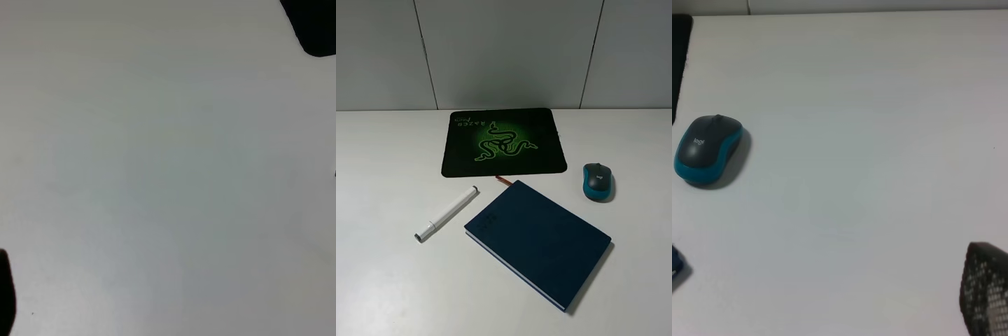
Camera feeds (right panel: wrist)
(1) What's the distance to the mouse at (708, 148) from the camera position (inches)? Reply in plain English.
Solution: The range from the camera to the mouse at (708, 148) is 17.0 inches.
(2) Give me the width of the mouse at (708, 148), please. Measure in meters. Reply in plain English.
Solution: The mouse at (708, 148) measures 0.054 meters across.
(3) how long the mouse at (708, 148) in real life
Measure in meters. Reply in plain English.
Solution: The overall length of the mouse at (708, 148) works out to 0.083 meters.
